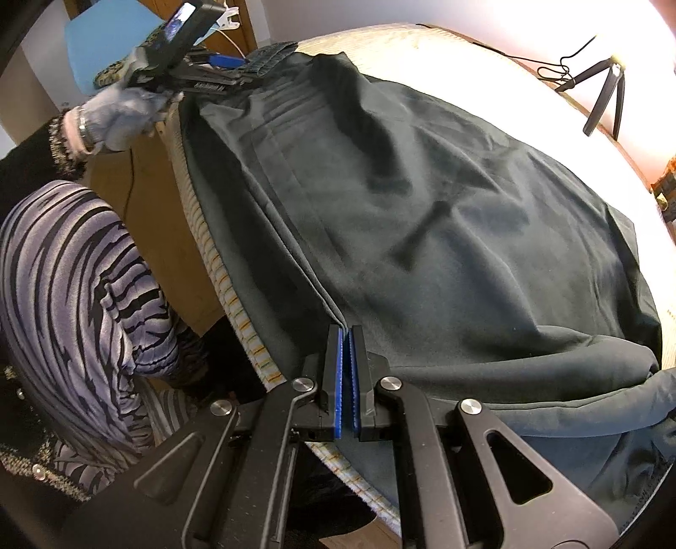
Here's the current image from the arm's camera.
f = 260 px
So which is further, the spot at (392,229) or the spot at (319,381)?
spot at (392,229)
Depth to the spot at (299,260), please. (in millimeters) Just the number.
150
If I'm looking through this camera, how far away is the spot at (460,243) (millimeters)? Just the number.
143
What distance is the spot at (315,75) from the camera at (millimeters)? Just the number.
234
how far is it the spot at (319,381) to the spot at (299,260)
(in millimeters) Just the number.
80
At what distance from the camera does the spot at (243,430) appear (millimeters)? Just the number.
62
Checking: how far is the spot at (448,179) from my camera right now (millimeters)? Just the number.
166
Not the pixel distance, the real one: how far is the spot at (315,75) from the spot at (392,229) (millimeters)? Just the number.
218
